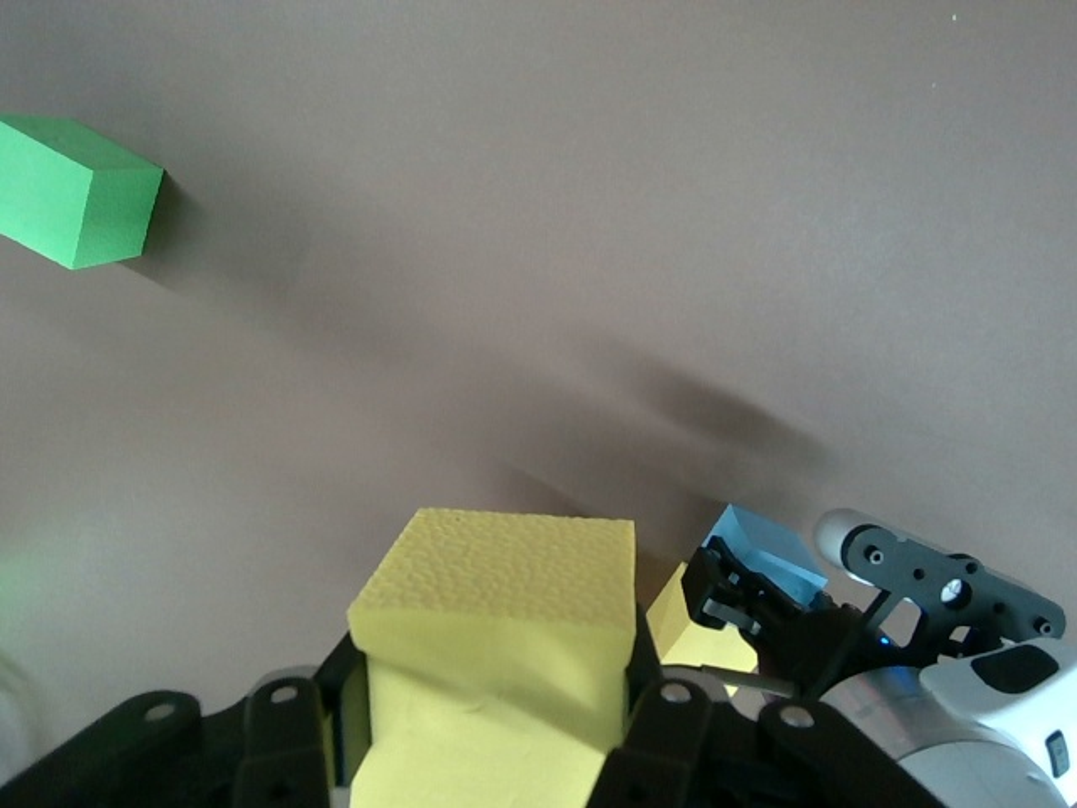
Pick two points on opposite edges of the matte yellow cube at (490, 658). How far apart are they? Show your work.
Physical size: about 5.3 cm
Edge pixels: (366, 658), (630, 658)
Size in the image = 630 - 366 = 264 px
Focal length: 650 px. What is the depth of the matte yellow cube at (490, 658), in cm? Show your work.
Depth = focal length * physical size / size in the image = 650 * 5.3 / 264 = 13.0 cm
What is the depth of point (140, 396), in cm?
46.0
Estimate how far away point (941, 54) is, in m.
0.36
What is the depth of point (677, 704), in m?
0.11
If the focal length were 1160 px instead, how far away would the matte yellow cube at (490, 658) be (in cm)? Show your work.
Depth = focal length * physical size / size in the image = 1160 * 5.3 / 264 = 23.3 cm
